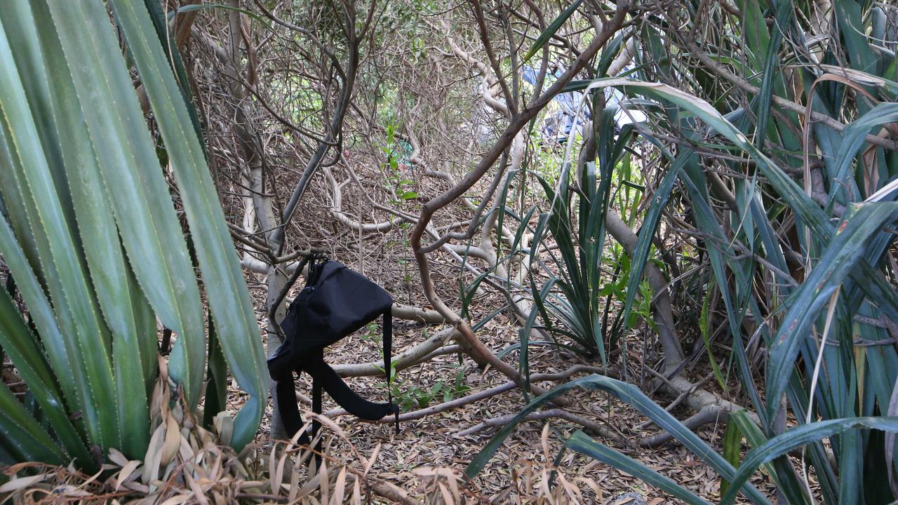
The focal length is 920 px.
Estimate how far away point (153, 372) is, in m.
1.742
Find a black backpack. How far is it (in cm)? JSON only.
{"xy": [323, 328], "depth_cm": 256.7}
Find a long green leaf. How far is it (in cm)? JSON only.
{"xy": [627, 398], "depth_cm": 208.1}
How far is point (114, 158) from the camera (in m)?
1.671
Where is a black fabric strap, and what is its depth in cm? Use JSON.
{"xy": [389, 360], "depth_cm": 280.3}
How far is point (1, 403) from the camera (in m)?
1.686
